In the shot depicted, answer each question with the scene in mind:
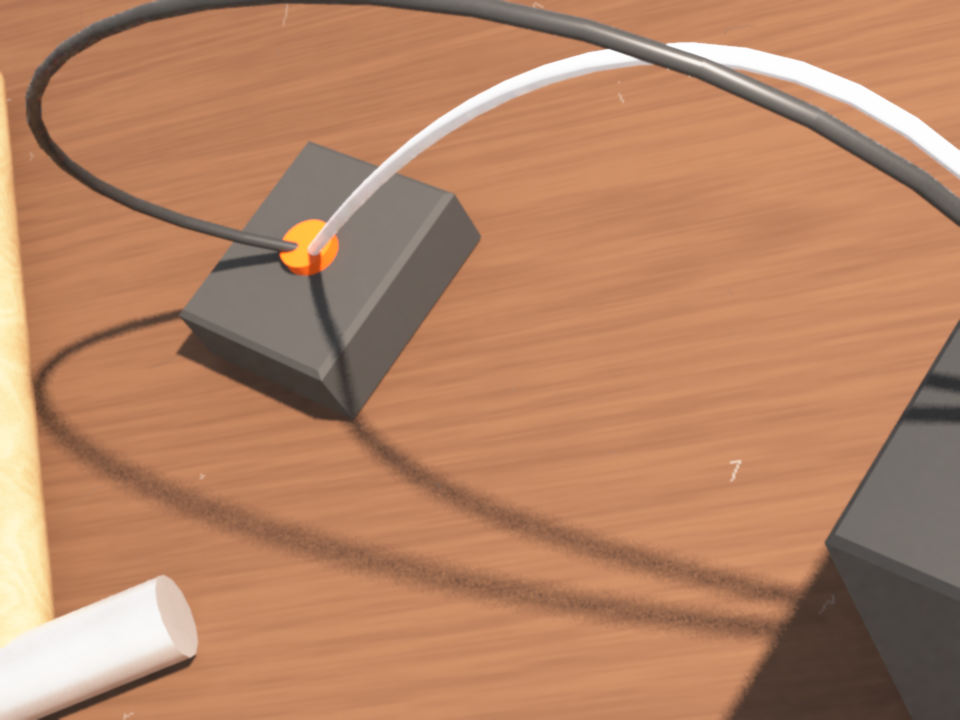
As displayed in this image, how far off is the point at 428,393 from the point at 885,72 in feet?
0.588

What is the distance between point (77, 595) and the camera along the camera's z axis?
25.45 inches

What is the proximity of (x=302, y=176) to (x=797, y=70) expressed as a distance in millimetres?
324

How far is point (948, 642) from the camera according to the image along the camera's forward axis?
0.433m

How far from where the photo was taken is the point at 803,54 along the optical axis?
656 mm

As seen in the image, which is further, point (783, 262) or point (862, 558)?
point (783, 262)

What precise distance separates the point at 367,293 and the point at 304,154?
0.228ft

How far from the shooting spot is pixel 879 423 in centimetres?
57.2

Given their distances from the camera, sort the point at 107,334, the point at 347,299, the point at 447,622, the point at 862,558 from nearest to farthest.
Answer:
1. the point at 862,558
2. the point at 447,622
3. the point at 347,299
4. the point at 107,334

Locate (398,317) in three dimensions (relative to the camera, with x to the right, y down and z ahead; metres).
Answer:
(-0.026, -0.014, 0.642)

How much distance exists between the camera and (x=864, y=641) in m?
0.538

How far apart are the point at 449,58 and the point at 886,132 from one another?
16.9 cm

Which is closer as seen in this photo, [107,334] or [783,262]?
[783,262]

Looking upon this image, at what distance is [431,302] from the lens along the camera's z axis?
2.141 ft

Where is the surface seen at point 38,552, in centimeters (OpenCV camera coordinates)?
(-14.2, 6.2, 64.0)

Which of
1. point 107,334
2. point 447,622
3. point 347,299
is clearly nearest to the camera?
point 447,622

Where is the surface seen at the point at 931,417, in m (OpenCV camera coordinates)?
(0.097, 0.012, 0.429)

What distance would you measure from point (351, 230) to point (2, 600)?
0.529 ft

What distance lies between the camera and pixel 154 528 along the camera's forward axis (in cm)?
64.9

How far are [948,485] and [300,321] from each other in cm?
27.0

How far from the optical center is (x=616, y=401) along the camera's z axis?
60.9cm

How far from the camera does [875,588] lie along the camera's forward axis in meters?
0.431

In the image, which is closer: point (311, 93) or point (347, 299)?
point (347, 299)
